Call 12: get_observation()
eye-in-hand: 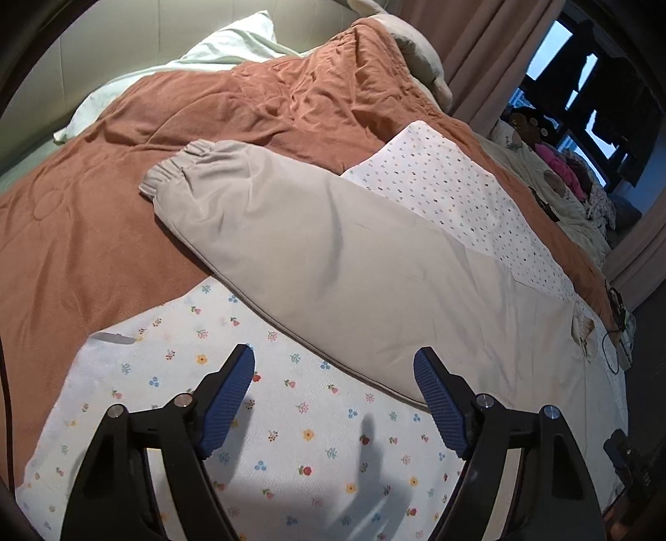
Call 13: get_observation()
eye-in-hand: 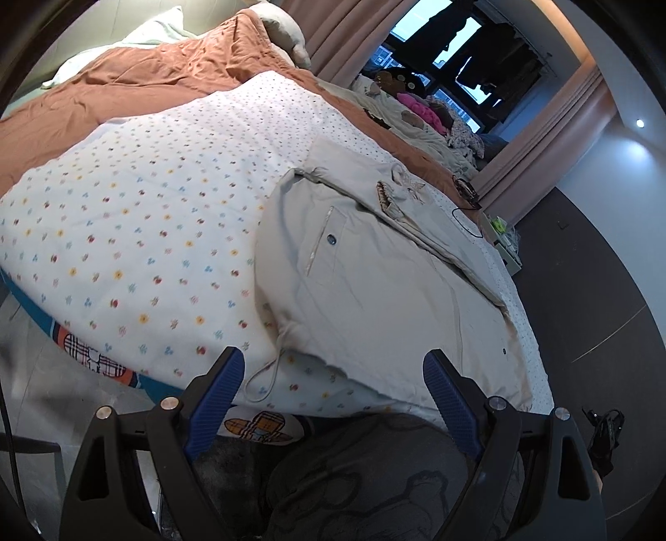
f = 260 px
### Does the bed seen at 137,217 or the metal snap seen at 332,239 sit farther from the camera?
metal snap

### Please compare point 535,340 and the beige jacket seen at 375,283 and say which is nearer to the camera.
beige jacket seen at 375,283

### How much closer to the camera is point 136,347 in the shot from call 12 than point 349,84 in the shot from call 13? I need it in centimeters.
118.4

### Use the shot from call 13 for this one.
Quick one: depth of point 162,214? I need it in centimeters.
20.9

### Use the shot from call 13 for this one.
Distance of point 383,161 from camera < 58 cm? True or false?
False

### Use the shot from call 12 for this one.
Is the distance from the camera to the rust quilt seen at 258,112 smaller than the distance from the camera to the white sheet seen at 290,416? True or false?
False

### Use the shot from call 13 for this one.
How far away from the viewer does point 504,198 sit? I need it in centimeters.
161.8

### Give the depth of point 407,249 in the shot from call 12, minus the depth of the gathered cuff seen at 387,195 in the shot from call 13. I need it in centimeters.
-23.2

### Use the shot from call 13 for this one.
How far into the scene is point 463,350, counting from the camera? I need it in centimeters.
34.3

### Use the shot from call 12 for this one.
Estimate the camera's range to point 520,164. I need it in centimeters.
77.4

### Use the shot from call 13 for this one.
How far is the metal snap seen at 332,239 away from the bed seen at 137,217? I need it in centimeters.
23.1

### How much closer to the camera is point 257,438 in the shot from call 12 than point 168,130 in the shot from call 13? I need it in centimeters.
16.9

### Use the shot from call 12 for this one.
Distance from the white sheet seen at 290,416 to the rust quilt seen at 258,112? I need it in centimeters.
38.0

